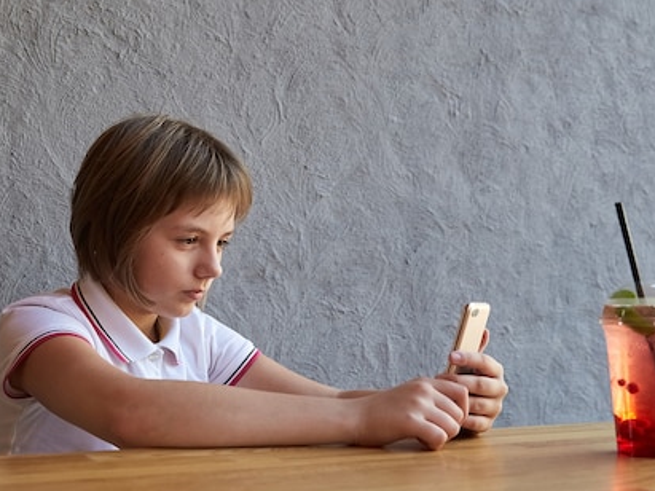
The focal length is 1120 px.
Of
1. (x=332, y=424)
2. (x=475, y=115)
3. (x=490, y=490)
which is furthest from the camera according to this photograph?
(x=475, y=115)

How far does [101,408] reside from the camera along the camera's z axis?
1.24 meters

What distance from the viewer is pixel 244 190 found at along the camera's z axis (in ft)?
5.36

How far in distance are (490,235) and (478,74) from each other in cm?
35

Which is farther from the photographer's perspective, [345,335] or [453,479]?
[345,335]

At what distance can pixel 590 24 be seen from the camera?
2.56m

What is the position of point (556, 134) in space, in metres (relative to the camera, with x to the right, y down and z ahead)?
(0.51, -0.25, 2.50)

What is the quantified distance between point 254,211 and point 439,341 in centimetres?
49

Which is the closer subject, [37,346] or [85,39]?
[37,346]

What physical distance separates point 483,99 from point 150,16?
2.51 feet

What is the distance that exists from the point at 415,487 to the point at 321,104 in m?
1.40

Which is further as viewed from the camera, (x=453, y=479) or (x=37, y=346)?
(x=37, y=346)

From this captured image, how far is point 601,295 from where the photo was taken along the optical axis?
2.54 metres

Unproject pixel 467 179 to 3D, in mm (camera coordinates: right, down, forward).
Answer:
(297, -140, 2379)

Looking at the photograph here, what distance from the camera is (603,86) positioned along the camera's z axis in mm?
2567

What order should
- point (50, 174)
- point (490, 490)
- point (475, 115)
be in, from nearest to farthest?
point (490, 490) → point (50, 174) → point (475, 115)

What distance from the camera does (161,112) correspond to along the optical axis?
2.04 metres

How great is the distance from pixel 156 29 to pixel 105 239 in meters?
0.58

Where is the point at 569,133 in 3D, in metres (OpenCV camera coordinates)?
(0.54, -0.25, 2.52)

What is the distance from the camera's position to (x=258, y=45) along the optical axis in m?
2.15

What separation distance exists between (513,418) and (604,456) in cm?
129

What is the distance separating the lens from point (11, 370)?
4.61ft

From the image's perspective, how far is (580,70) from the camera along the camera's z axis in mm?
2539
